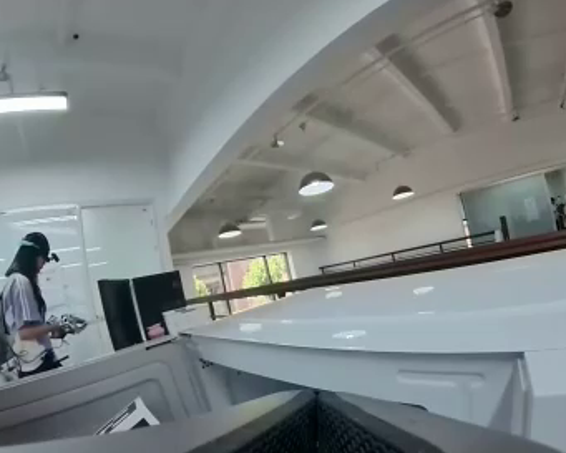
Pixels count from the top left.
Determine whether the spot at 382,123 is positioned farther from the camera than the spot at 372,414. (Y/N)
Y
Okay, the spot at 375,121 versus the spot at 141,234: which one's closer to the camera?
the spot at 141,234
Need depth of the spot at 183,87 from the camera.
roughly 2.67 m
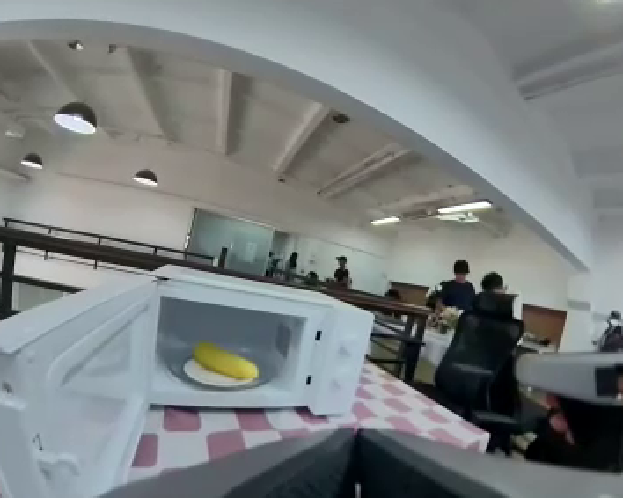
Determine whether the spot at 557,317 is positioned farther from the camera than the spot at 476,64. (Y/N)
Y
Okay, the spot at 322,351 versus the spot at 129,106: which one's closer to the camera?
the spot at 322,351
Need depth of the spot at 395,115 from the camera.
roughly 1.66 m
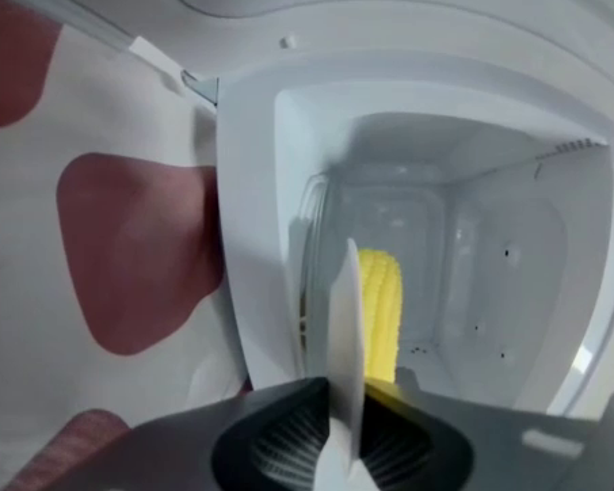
Okay, the spot at 477,206 versus the spot at 288,177: which one's closer to the camera?
the spot at 288,177
Need depth of the spot at 237,404 from the camera.
roughly 0.06 m
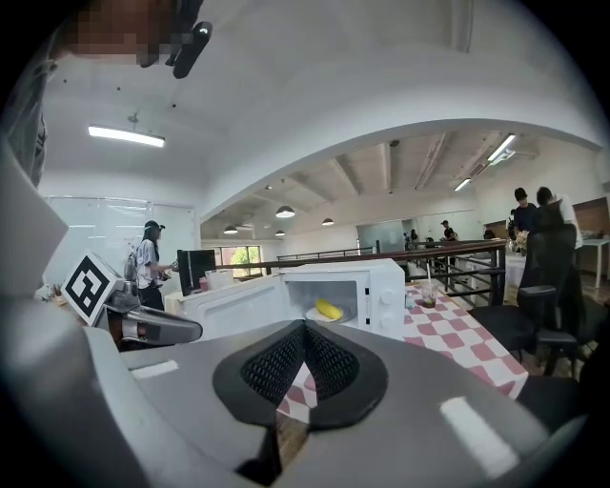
Okay, the spot at 231,170 versus the spot at 404,294: which one's closer to the camera?
the spot at 404,294
Need depth of the spot at 322,236 from the camera.
roughly 5.07 m
